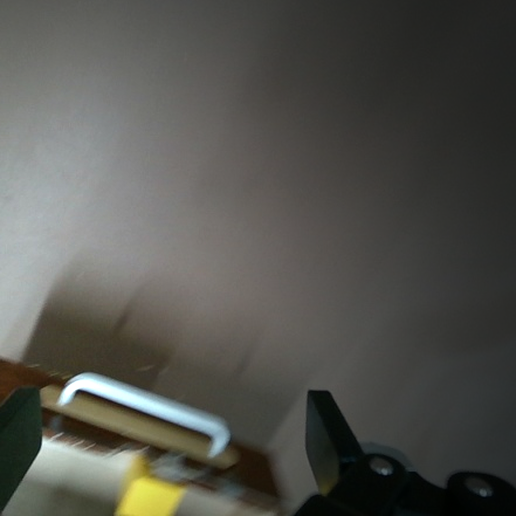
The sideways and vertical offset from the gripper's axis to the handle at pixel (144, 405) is 4.8 centimeters to the left and 13.1 centimeters down.
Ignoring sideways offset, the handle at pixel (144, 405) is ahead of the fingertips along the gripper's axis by 25.3 centimeters.
